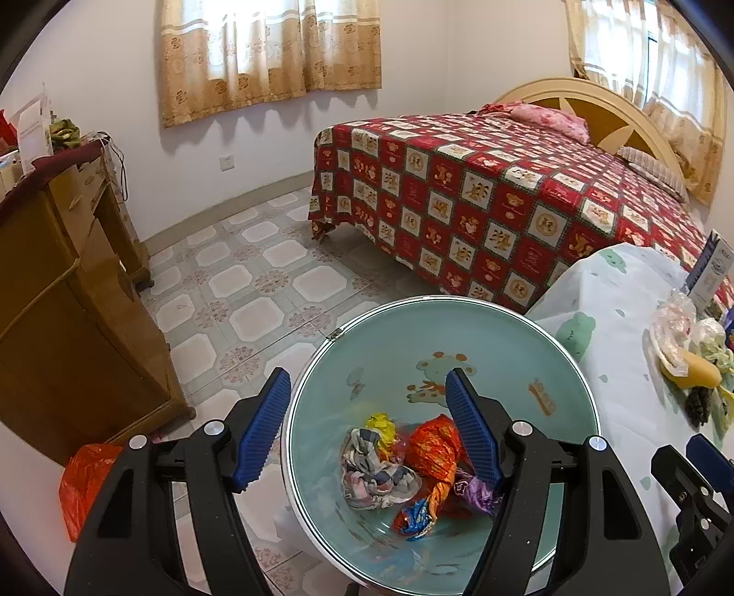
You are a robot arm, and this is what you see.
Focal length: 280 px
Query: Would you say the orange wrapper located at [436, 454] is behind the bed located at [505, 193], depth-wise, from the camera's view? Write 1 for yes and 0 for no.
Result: 0
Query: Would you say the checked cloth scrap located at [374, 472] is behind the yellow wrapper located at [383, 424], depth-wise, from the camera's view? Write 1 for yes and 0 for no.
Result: 0
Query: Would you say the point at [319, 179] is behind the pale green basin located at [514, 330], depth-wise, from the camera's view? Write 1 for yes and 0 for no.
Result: 1
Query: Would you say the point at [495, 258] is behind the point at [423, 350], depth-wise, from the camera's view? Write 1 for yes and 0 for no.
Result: 1
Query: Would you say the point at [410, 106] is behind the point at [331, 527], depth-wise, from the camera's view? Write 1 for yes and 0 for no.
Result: 1
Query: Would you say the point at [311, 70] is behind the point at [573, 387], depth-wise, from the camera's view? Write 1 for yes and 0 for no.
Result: 1
